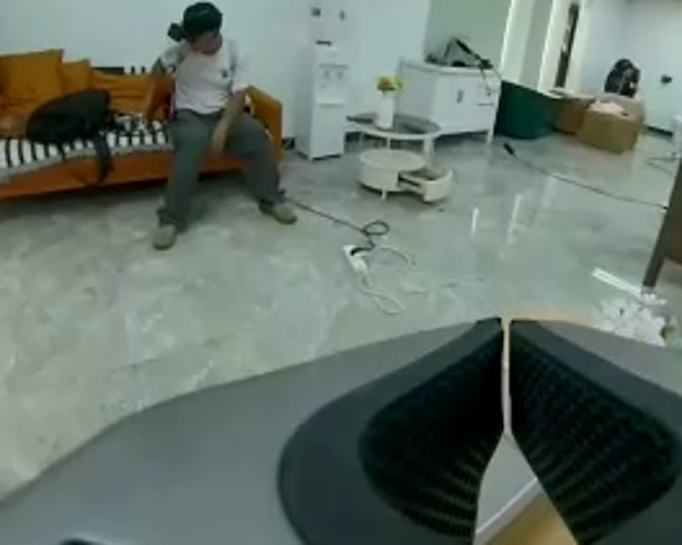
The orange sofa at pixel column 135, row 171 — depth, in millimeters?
2190 mm

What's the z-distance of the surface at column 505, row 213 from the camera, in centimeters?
243.2 cm

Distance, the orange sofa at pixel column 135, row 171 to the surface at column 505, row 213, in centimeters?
222.3 cm

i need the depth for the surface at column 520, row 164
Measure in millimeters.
3301 mm

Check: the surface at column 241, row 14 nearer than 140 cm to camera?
no

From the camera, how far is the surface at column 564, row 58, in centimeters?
426.9 cm

